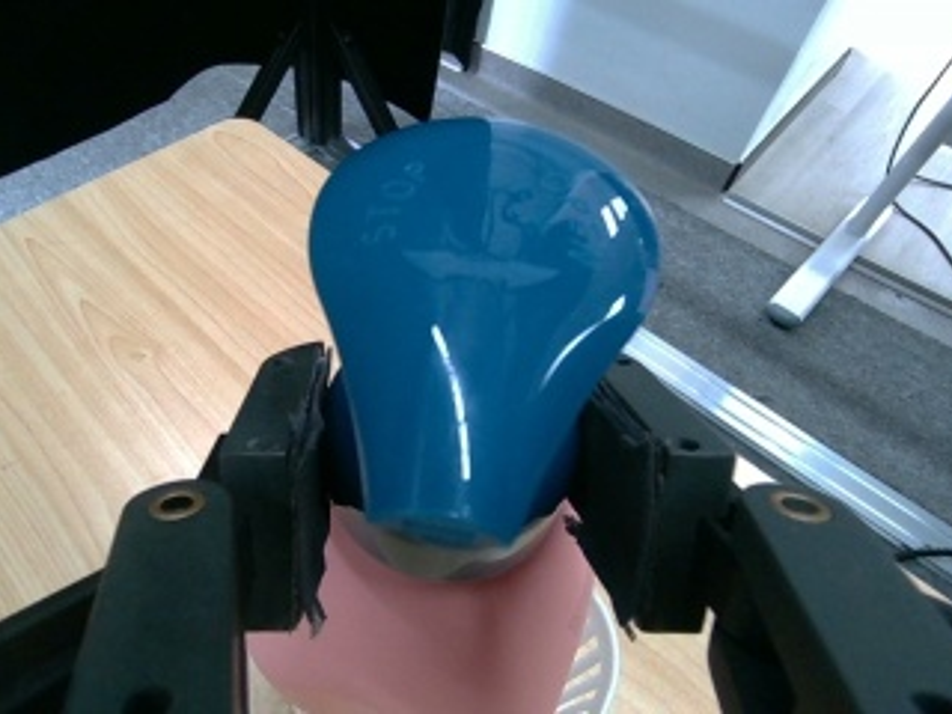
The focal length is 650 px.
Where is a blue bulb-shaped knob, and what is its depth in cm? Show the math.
Position in the image: (483, 233)
Edge pixels: (334, 333), (629, 333)
Apparent size = 629 − 334 = 295 px
True size ≈ 3.6 cm
Distance from the camera = focal length × true size / apparent size = 650 × 3.6 / 295 = 7.9 cm
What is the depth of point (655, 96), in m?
1.453
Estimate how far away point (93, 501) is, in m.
0.326
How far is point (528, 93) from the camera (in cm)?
167.4
